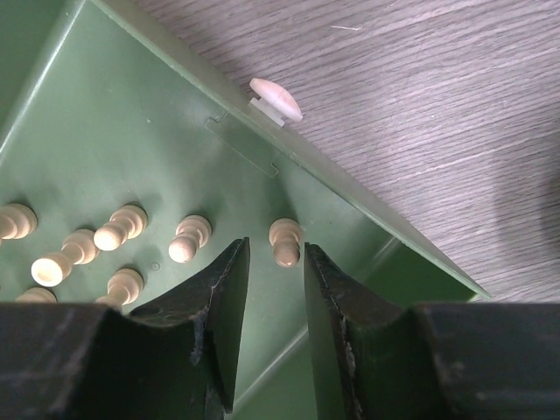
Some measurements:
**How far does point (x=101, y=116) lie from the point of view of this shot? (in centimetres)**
Around 15.1 centimetres

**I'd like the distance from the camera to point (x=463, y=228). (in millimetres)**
Around 171 millimetres

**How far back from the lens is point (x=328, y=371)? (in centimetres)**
Around 7.4 centimetres

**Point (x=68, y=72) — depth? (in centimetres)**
Around 14.5 centimetres

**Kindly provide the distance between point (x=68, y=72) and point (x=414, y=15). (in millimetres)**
Around 148 millimetres

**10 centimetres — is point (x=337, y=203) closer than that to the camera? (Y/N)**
N

